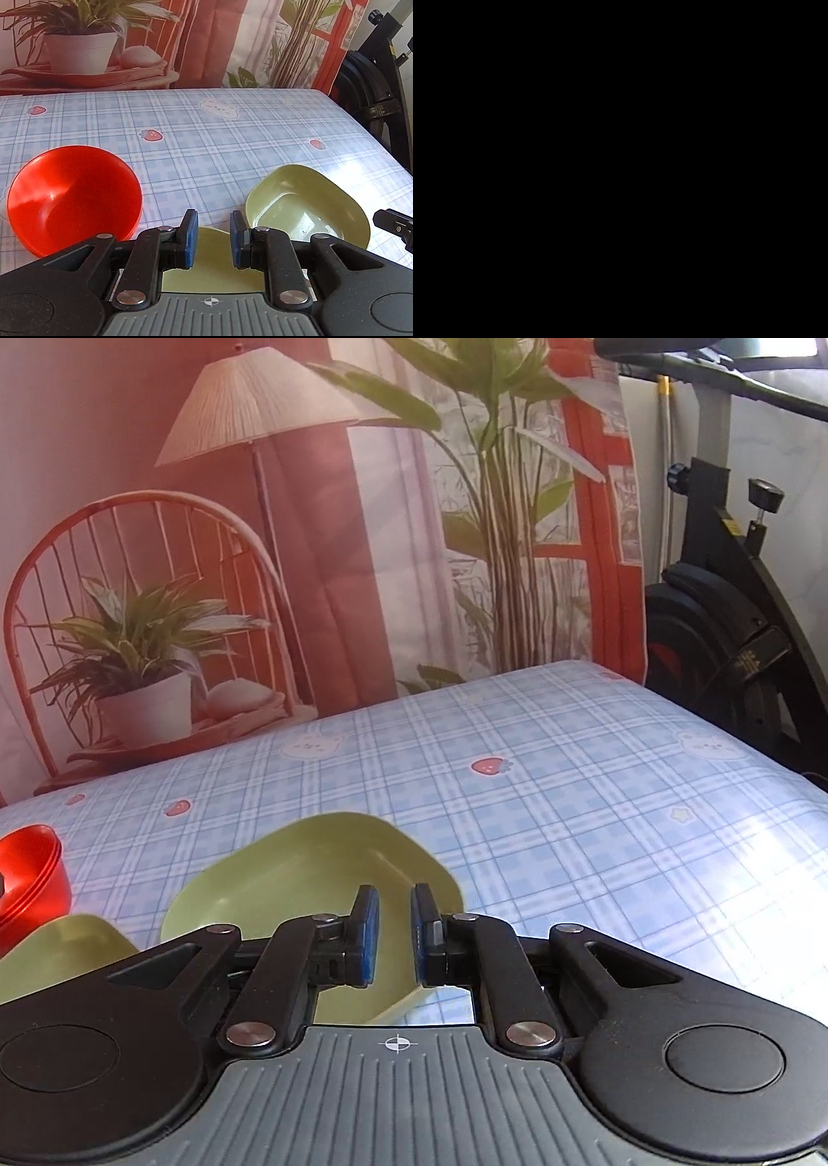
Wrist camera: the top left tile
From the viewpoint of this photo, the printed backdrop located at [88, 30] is 16.7 inches away.
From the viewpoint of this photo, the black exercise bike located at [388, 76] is 27.2 inches away.
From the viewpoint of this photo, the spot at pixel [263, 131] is 17.1 inches away.
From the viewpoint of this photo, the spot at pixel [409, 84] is 33.0 inches away.
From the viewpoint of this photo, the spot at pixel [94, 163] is 9.9 inches away.
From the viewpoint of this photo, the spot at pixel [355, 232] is 11.7 inches away.
